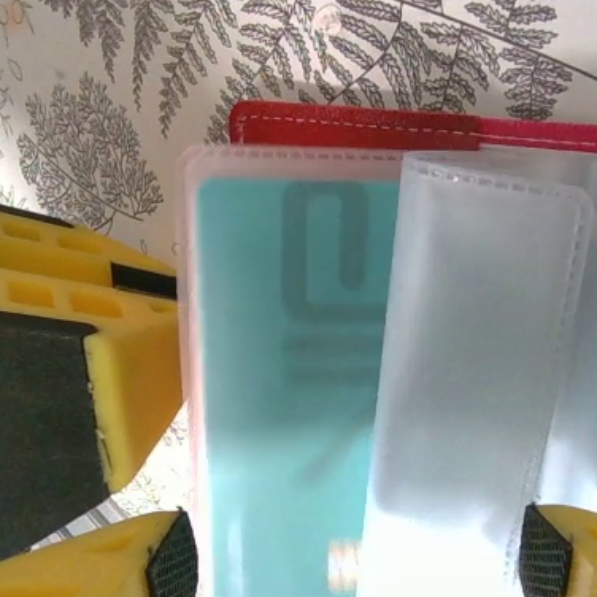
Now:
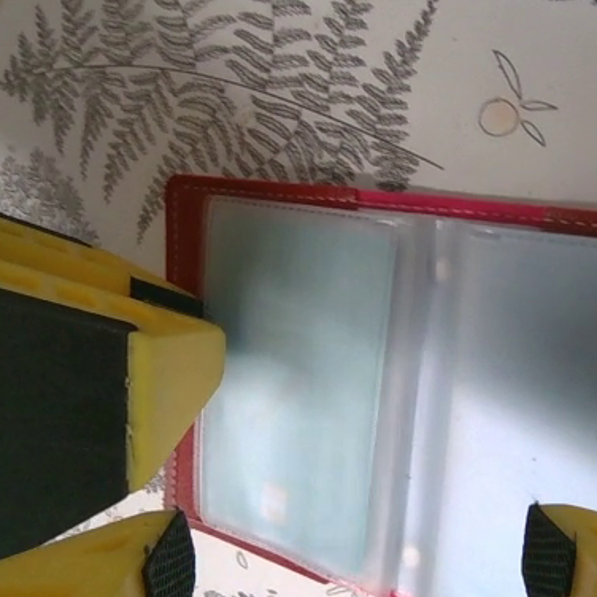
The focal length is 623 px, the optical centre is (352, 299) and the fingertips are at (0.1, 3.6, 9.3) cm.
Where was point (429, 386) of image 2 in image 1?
[580, 388]
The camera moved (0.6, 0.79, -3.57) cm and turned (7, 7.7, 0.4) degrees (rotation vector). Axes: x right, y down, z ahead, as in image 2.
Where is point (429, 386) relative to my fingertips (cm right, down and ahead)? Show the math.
In image 1: (580, 388)
Lens distortion: small
Without the rotation = (580, 388) rotated by (-7, -7.7, -0.4) degrees = (494, 461)
Shift in y = 461 - 386 = 75 px
Pixels from centre = 461 - 299 = 162 px
Depth = (focal length · move down - pixels from centre · move ahead) / shift = (623 · 0.79 - 162 · (-3.57)) / 75 = (492.17 - (-578.34)) / 75 = 1070.51 / 75 = 14.3 cm
Right of the camera = (x - centre x) · depth / focal length = (429 - 352) · 14.3 / 623 = 1.8 cm
Down from the camera = (y - centre y) · depth / focal length = (386 - 299) · 14.3 / 623 = 2.0 cm
From the fingertips = (right, down, depth) - fingertips = (1.8, 2.0, 14.3) - (0.1, 3.6, 9.3) = (1.7, -1.6, 5.0) cm
Between the fingers? no
